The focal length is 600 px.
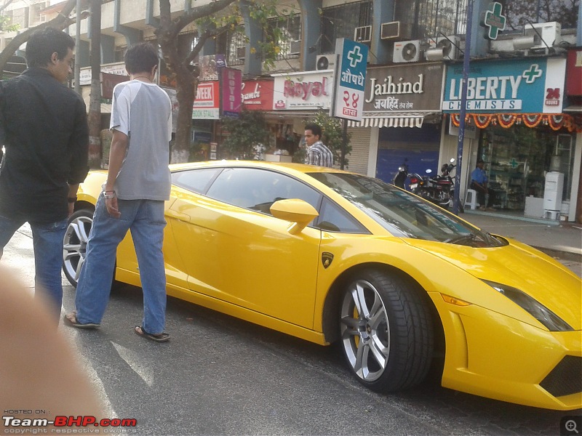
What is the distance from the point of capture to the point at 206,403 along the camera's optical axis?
2.95 meters

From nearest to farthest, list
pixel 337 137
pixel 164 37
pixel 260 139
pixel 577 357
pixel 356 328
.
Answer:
pixel 577 357
pixel 356 328
pixel 164 37
pixel 337 137
pixel 260 139

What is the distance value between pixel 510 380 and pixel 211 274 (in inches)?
81.3

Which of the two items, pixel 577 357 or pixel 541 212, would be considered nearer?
pixel 577 357

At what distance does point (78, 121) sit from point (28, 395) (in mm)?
1459

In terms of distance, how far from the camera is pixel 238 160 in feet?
14.9

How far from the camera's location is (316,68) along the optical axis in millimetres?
18594

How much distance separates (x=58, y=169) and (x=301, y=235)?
1.44m

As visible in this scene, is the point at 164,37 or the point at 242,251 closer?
the point at 242,251

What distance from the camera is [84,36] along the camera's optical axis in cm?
2967

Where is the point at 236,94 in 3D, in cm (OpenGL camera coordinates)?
(-158, 357, -1719)

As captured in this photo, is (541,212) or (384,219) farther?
(541,212)

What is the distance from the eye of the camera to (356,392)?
127 inches

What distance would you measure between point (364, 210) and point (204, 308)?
67.0 inches

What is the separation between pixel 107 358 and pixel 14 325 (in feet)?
1.91

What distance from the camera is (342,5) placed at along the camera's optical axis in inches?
734

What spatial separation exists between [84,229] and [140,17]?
21.2m

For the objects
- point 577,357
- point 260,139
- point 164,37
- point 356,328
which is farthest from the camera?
point 260,139

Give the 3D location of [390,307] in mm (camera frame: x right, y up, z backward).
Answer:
(516, -463, -3102)

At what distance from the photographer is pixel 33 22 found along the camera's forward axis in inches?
1491

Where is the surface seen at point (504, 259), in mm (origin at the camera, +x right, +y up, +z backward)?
(1203, -236, -3361)

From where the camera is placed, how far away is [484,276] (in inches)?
117

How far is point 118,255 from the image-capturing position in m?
4.61
